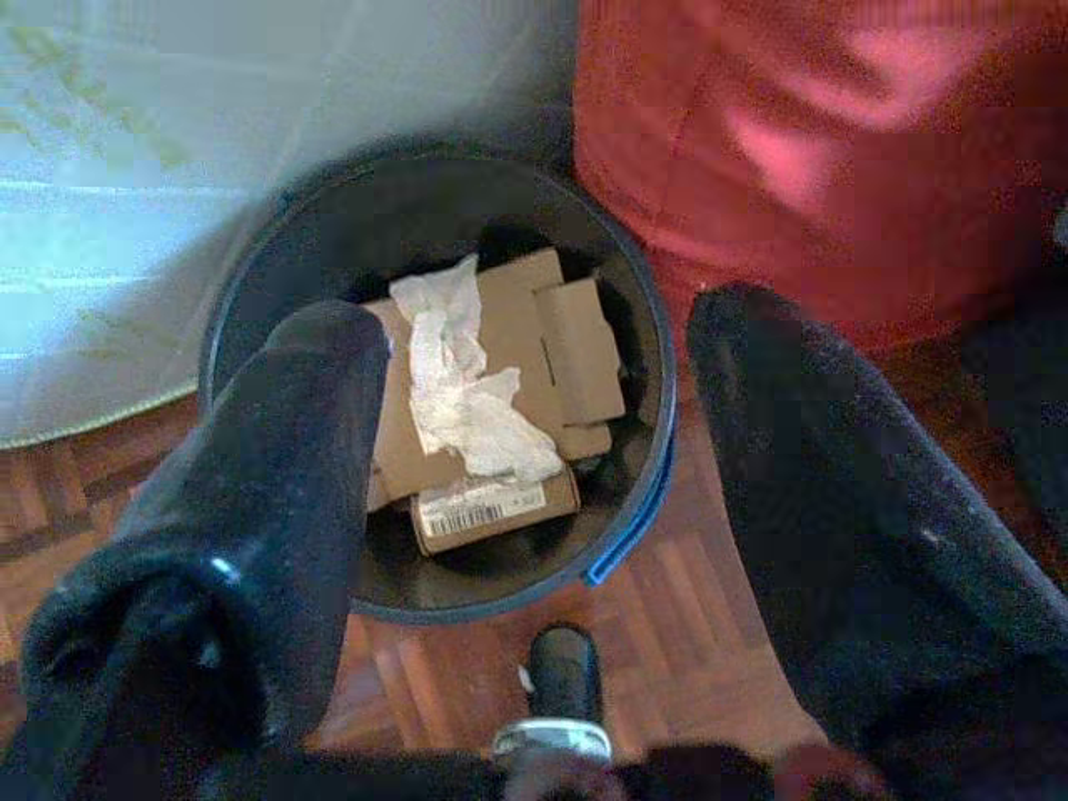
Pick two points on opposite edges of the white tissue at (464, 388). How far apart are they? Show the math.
Real size ≈ 16.9 cm
Endpoints: (418, 278), (500, 475)
Size in the image = sqrt((500 - 418)^2 + (475 - 278)^2) = 213 px
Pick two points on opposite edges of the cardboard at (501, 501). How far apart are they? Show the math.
Real size ≈ 12.6 cm
Endpoints: (415, 526), (575, 481)
Size in the image = sqrt((575 - 415)^2 + (526 - 481)^2) = 166 px
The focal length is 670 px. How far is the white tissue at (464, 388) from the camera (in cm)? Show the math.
Depth = focal length * real size / size in the image = 670 * 16.9 / 213 = 53.2 cm
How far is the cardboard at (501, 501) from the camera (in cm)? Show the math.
Depth = focal length * real size / size in the image = 670 * 12.6 / 166 = 50.9 cm
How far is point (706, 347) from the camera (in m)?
0.10
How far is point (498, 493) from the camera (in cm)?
51.7
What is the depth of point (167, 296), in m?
0.49
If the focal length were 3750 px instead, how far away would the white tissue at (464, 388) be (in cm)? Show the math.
Depth = focal length * real size / size in the image = 3750 * 16.9 / 213 = 297.5 cm
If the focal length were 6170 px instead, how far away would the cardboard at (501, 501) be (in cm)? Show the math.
Depth = focal length * real size / size in the image = 6170 * 12.6 / 166 = 468.3 cm
